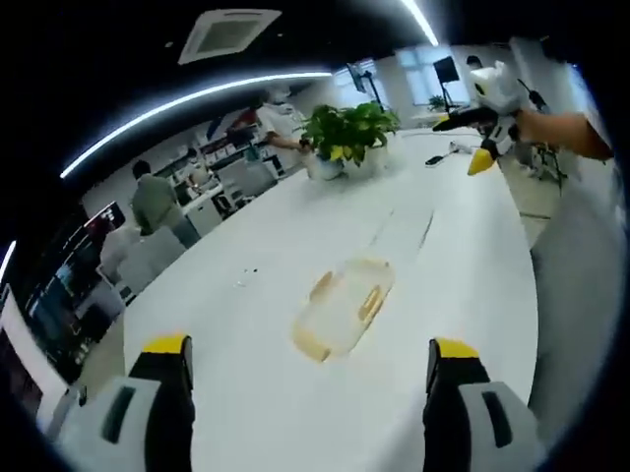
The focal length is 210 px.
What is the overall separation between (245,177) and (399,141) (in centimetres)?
202.2

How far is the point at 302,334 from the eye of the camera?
0.308 meters

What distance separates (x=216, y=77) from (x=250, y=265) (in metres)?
4.388

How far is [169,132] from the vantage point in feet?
12.778

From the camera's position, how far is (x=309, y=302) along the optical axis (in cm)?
36.3

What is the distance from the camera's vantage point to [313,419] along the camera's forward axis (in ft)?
0.613

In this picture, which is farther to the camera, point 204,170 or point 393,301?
point 204,170

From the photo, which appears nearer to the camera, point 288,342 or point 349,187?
point 288,342

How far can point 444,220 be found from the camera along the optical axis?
39.8cm

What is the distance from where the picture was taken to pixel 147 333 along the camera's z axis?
0.446 meters

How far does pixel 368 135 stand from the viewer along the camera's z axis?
67.6cm

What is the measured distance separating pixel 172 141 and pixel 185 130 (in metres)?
0.483

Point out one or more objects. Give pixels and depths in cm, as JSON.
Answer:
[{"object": "container", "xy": [344, 307], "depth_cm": 32.5}, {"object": "plant", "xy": [349, 133], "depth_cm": 66.5}, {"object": "table", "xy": [472, 295], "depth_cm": 23.4}]

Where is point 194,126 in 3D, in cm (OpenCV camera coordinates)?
(-323.7, -321.5, 437.0)

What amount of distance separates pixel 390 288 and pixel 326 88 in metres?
6.285

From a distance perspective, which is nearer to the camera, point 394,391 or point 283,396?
point 394,391

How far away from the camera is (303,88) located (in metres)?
5.028

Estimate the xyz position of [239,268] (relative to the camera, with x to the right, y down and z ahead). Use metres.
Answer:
(-0.203, 0.072, 0.556)
